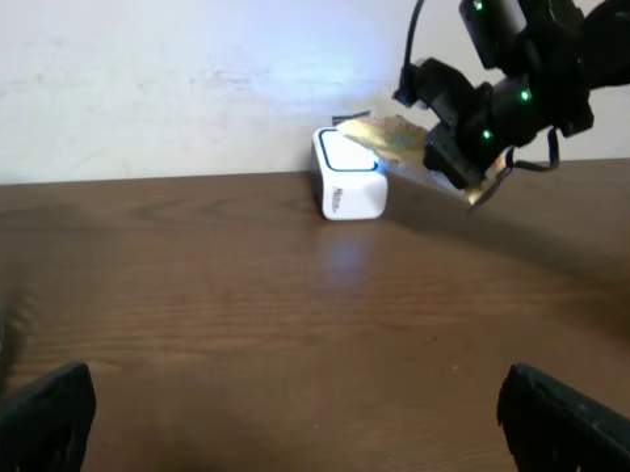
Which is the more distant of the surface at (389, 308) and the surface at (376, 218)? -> The surface at (376, 218), it's more distant.
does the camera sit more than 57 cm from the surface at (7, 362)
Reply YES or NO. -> NO
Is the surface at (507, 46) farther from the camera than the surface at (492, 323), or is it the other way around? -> The surface at (492, 323) sits farther back.
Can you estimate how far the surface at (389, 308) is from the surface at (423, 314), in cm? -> About 3.6 cm.
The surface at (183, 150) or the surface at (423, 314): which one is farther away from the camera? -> I think the surface at (183, 150).
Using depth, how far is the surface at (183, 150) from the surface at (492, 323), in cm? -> 46.3 cm
